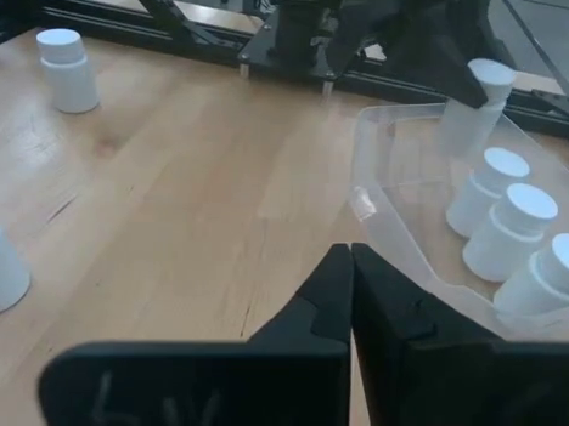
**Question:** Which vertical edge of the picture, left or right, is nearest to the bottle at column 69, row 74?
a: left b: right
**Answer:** a

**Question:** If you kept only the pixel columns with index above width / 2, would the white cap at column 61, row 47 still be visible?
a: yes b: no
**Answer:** b

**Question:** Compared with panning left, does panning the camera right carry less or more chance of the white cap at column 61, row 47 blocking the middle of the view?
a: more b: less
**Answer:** b

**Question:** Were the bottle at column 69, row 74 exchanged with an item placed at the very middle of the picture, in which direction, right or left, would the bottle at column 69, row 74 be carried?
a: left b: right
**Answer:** b

